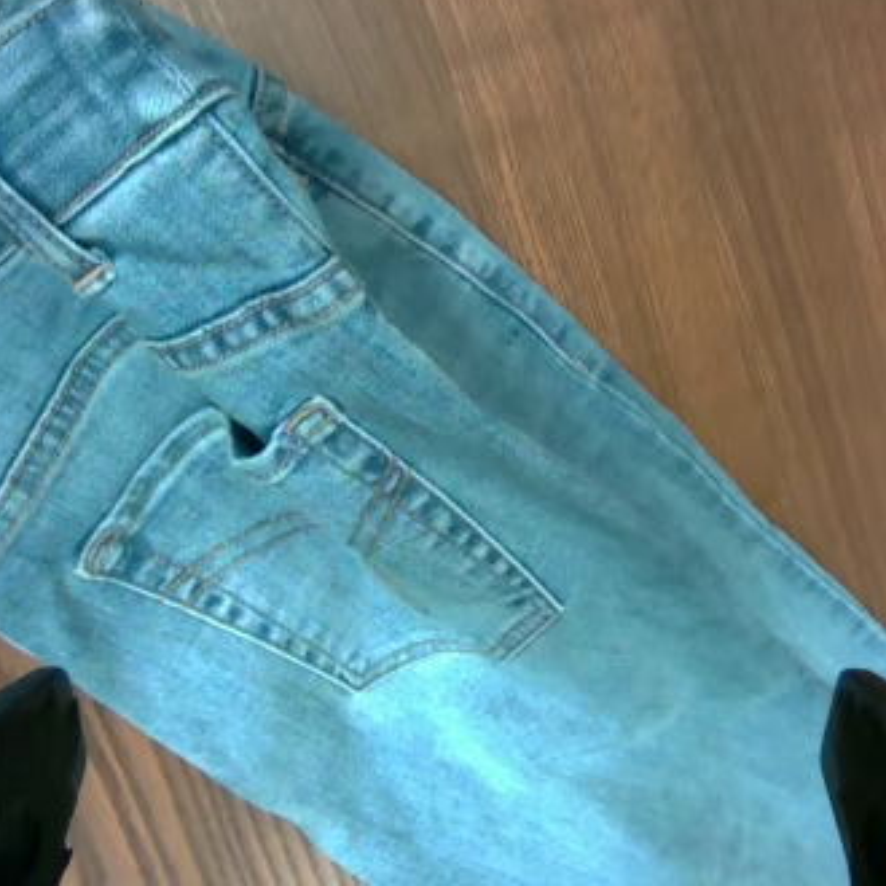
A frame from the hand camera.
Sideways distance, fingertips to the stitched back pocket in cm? 5.9 centimetres to the left.
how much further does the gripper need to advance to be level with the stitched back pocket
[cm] 18.4 centimetres.
